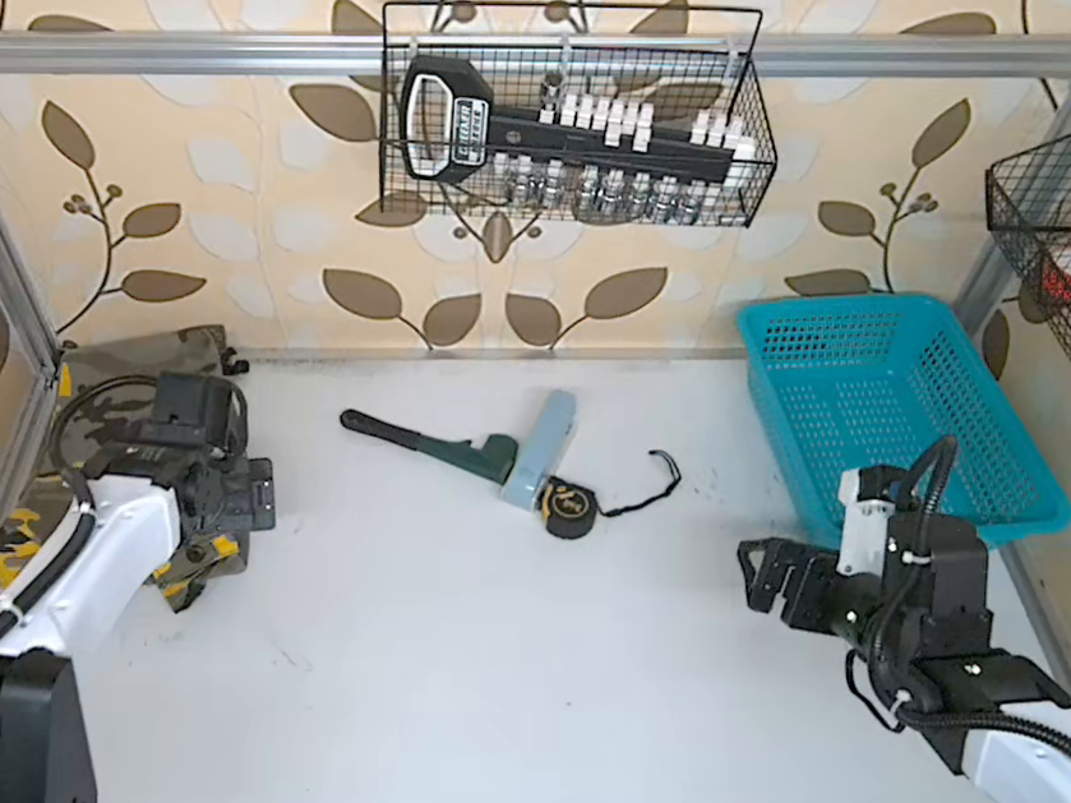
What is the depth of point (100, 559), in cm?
55.5
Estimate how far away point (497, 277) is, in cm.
116.9
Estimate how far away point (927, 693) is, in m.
0.613
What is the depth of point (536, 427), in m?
1.106
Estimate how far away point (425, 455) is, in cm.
112.6
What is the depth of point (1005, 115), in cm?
100.7
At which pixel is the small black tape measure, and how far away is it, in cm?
(567, 510), 103.9 cm
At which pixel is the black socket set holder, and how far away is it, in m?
(451, 128), 0.866 m
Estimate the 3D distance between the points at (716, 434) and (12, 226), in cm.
88.3
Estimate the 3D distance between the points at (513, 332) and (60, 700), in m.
0.880
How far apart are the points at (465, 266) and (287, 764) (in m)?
0.646
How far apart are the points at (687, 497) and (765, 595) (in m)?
0.318
